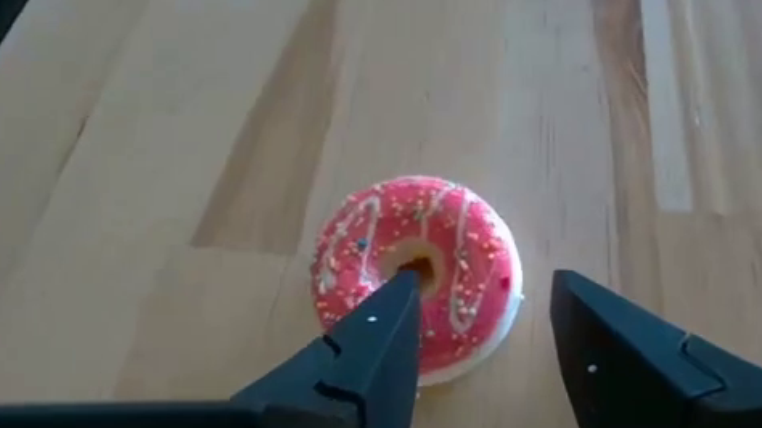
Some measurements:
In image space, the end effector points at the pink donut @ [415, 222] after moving up.
